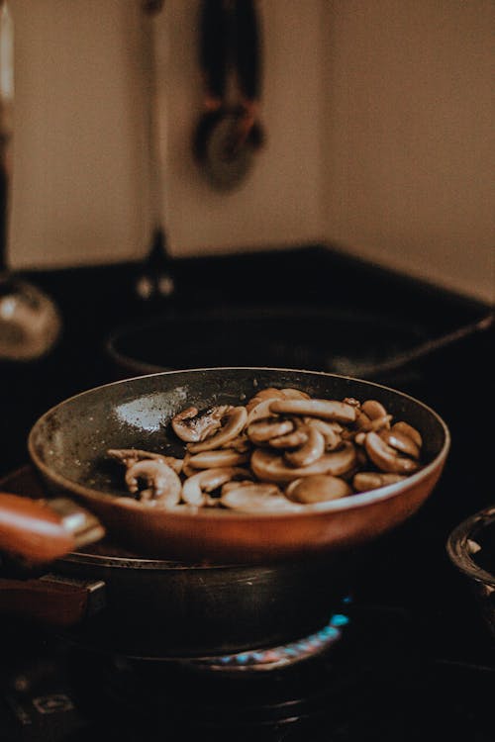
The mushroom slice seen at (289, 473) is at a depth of 72.4 centimetres.
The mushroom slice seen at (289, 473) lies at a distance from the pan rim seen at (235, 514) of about 6.7 centimetres.
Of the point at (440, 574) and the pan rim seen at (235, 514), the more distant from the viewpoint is the point at (440, 574).
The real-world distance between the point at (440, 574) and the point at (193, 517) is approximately 37.3 centimetres.
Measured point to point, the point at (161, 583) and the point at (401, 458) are 16.5 centimetres apart.
